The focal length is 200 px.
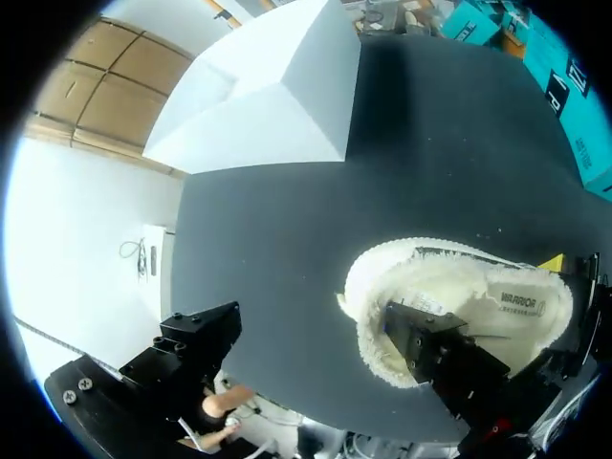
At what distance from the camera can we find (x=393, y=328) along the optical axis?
92 mm

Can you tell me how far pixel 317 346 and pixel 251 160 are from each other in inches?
10.79

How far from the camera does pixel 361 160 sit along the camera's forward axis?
228 millimetres

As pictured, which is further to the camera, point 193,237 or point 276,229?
point 193,237

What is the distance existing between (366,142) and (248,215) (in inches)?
7.80

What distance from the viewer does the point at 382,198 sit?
0.211m

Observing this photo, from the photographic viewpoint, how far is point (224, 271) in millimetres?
308

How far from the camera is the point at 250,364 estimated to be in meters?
0.264

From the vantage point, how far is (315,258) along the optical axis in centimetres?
23.9

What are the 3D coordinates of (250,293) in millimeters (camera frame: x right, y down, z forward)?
(-90, 84, 278)

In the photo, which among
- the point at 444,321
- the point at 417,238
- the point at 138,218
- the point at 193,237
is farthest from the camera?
the point at 138,218

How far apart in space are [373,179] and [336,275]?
0.118 meters

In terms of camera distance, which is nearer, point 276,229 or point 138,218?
point 276,229

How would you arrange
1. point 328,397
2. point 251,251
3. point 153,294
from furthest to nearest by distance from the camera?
point 153,294, point 251,251, point 328,397

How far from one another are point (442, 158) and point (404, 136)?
54 mm

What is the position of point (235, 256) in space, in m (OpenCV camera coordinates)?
(-0.118, 0.033, 0.299)

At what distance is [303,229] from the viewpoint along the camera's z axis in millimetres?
250

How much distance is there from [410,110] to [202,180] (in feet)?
1.322

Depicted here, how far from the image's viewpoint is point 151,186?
2.954 feet

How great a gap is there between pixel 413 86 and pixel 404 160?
0.133 metres

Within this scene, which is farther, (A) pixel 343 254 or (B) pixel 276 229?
(B) pixel 276 229

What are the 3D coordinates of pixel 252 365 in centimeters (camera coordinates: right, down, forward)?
(-9.3, 20.5, 26.2)

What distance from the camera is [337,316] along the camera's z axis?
21.6 cm
